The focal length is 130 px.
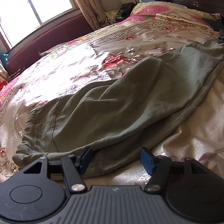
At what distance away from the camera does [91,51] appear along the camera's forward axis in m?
0.574

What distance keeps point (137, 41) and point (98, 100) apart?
50.2 cm

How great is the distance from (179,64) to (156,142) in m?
0.243

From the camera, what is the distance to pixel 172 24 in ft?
1.990

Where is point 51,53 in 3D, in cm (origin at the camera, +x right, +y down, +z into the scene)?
(-54.3, -53.1, 99.0)

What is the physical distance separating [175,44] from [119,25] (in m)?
0.700

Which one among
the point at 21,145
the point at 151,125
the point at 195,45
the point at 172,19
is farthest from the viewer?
the point at 172,19

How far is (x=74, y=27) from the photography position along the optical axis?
1.699 m

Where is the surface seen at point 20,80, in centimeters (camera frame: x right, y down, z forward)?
(-78.1, -28.5, 86.9)

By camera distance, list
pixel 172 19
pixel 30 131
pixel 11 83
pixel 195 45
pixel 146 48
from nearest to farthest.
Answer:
pixel 30 131, pixel 195 45, pixel 146 48, pixel 172 19, pixel 11 83

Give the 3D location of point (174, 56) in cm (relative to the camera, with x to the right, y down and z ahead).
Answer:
(17.8, -16.4, 32.0)

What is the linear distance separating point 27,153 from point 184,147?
262 mm

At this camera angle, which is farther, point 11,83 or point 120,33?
point 11,83

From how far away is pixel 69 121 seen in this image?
20.9 cm

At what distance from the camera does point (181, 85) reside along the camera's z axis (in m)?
0.219

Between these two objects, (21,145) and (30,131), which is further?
(30,131)

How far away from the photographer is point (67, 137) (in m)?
0.207

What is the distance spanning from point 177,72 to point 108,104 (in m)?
0.178

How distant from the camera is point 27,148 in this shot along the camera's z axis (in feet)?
0.671

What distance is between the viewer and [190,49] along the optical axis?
12.69 inches

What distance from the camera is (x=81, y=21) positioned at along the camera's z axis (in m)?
1.688

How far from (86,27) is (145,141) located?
86.55 inches
